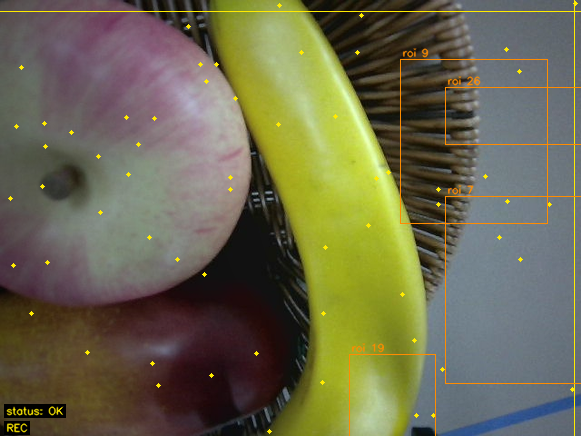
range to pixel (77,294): 0.104 metres
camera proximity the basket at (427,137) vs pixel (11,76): Pixel (11,76)
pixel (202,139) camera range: 0.098 metres
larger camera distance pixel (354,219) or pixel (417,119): Pixel (417,119)
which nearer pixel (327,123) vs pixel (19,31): Pixel (19,31)
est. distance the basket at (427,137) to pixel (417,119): 0.007 metres
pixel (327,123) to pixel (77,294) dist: 0.077 metres
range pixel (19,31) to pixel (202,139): 0.043 metres
